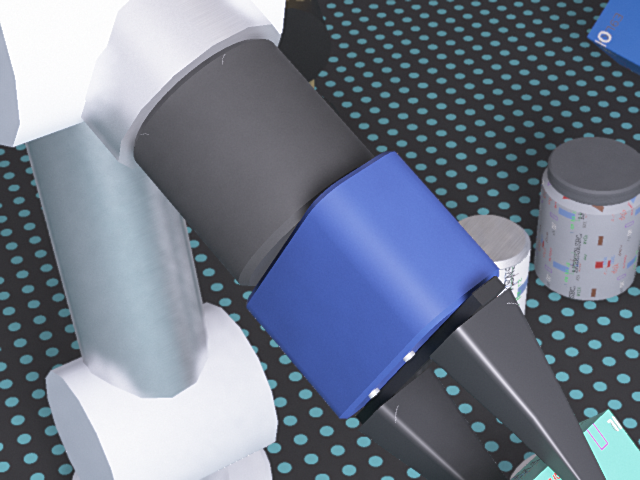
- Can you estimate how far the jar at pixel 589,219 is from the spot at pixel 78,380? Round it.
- Between the spot at pixel 78,380 and the jar at pixel 589,219, the distance is 45 centimetres.
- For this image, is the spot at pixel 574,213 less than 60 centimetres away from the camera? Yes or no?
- no
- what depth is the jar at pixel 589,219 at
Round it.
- From the viewpoint of this photo, the jar at pixel 589,219 is 111 centimetres away.
